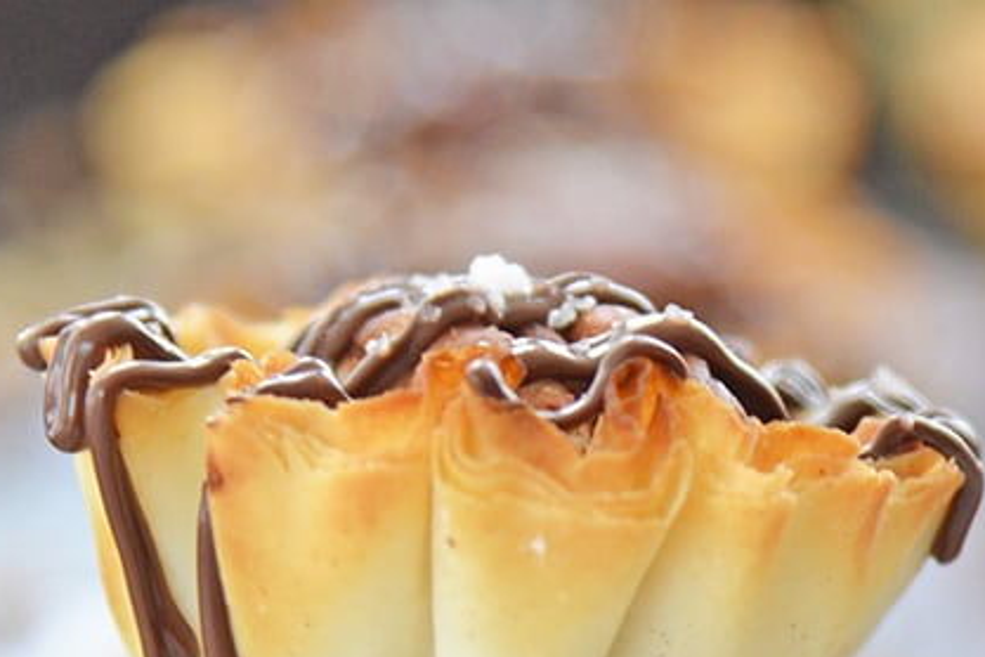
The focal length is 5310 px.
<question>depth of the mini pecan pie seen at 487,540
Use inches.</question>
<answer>8.9 inches</answer>
